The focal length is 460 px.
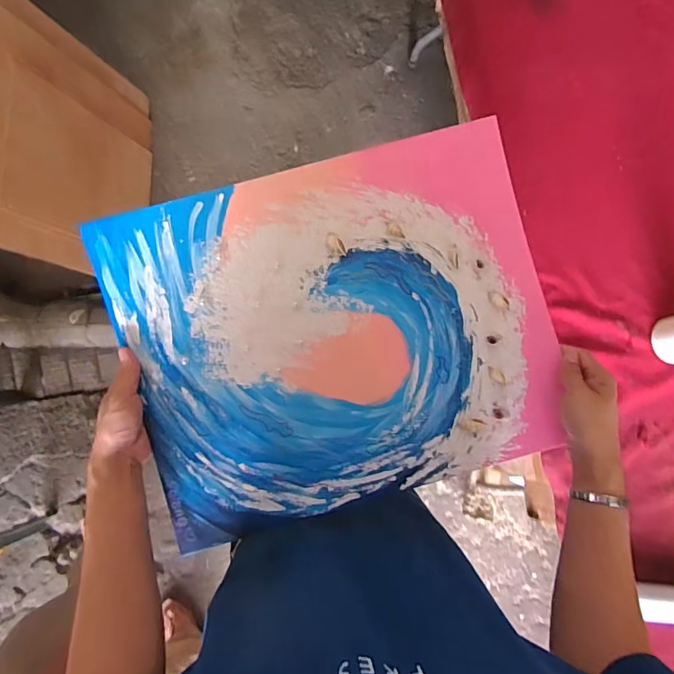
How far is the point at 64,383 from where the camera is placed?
1.462 metres

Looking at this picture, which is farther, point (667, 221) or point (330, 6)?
point (330, 6)

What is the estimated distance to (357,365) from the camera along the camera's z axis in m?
0.555

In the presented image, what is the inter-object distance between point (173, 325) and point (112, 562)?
0.840 ft

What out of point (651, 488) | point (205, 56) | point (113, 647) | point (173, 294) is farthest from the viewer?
point (205, 56)

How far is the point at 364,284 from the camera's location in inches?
21.68

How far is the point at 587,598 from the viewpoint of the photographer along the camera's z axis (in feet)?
1.533

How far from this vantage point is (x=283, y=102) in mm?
1577

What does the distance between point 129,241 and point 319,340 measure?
0.243 metres

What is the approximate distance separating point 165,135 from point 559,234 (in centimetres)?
129.1

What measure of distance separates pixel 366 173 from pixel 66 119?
1.125 metres

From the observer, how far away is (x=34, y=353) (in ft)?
4.819

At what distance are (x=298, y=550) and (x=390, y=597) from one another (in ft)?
0.607

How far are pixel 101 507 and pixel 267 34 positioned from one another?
1.687 meters

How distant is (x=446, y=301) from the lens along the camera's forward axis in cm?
55.8

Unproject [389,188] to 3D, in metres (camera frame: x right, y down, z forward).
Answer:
(0.063, -0.176, 0.551)

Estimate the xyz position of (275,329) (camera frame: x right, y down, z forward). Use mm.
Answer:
(-72, -9, 545)

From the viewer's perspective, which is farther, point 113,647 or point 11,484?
point 11,484

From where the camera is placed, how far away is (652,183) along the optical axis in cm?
78.0

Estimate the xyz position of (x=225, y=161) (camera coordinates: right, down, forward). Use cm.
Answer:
(-37.2, -58.7, 154.8)

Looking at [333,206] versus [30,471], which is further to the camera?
[30,471]

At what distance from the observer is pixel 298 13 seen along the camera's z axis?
1636 millimetres

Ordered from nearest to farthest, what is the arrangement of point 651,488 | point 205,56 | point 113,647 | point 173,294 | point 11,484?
point 113,647 → point 173,294 → point 651,488 → point 11,484 → point 205,56
